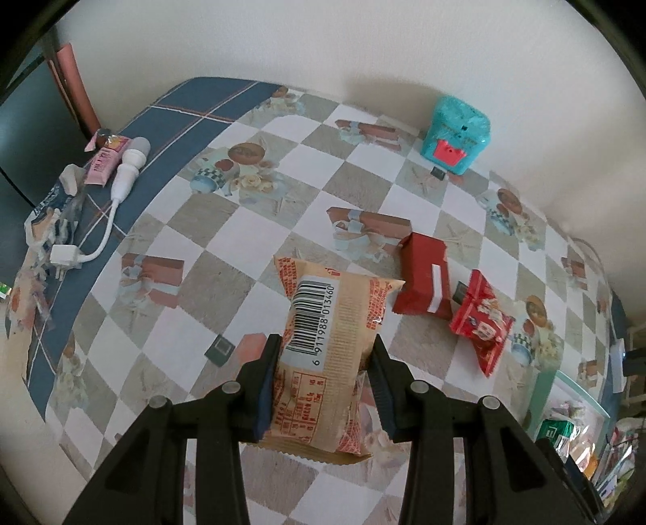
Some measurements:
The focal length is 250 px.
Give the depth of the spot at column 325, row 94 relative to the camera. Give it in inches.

13.6 inches.

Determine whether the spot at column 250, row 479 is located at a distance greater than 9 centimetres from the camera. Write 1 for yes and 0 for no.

1

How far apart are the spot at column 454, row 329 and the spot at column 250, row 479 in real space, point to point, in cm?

About 22.2 centimetres apart.

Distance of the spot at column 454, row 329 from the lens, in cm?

Approximately 18.6 centimetres.

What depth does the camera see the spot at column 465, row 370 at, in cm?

The spot at column 465, row 370 sits about 20.5 centimetres away.

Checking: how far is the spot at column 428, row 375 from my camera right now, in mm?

Its depth is about 203 millimetres.

